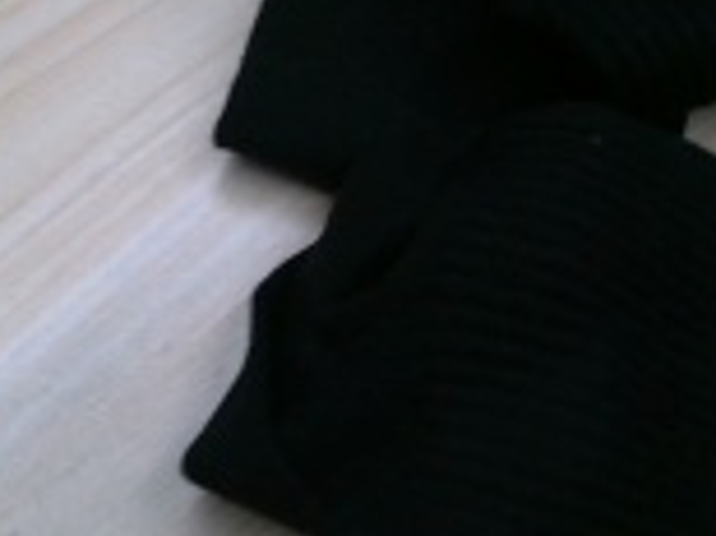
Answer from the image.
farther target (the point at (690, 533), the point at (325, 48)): the point at (325, 48)
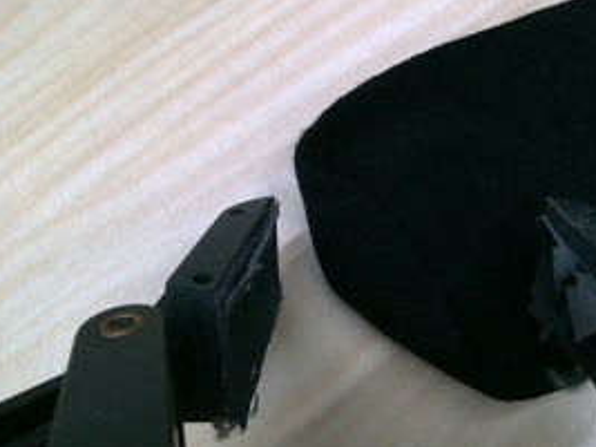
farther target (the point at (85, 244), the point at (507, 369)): the point at (85, 244)
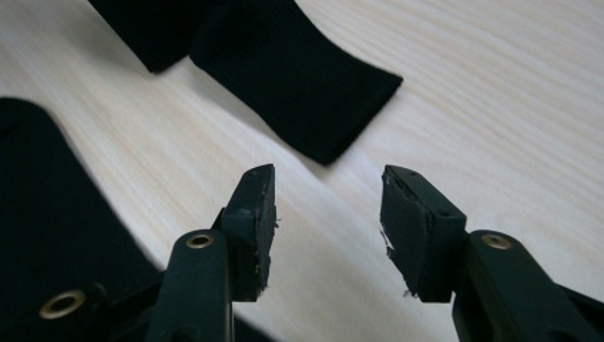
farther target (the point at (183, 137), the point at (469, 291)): the point at (183, 137)
